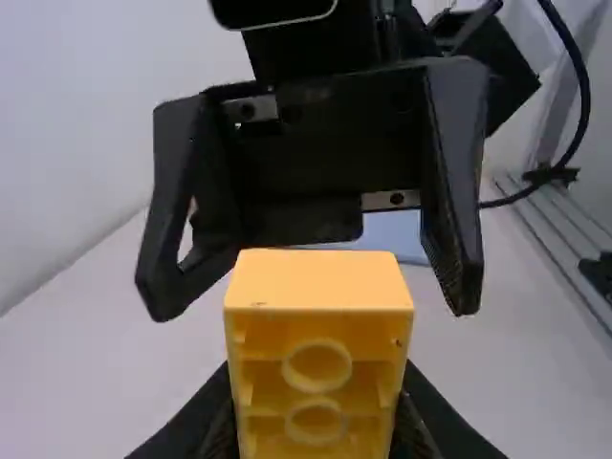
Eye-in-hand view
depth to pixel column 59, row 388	34 cm
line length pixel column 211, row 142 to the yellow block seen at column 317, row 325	9 cm
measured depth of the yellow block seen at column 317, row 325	7 cm
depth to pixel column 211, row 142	14 cm
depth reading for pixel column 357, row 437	8 cm
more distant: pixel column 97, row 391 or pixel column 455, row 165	Pixel column 97, row 391
